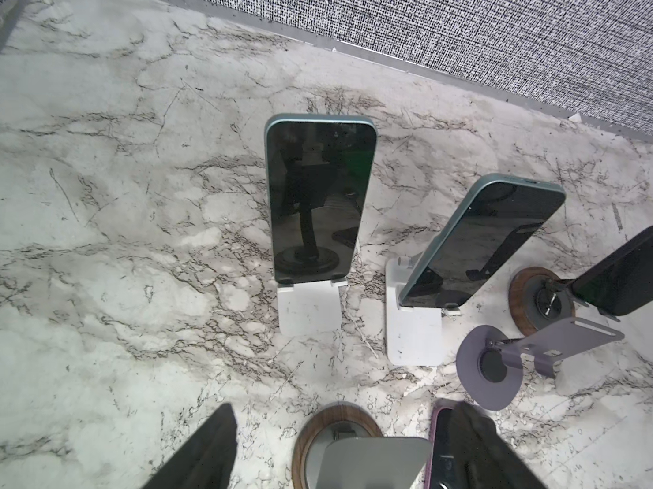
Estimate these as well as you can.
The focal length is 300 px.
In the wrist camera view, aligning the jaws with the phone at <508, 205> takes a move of eleven centimetres to the right and two centimetres up.
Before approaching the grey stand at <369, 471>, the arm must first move two centimetres to the right and twelve centimetres down.
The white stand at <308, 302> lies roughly twenty-two centimetres from the fingertips.
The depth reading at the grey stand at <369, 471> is nineteen centimetres.
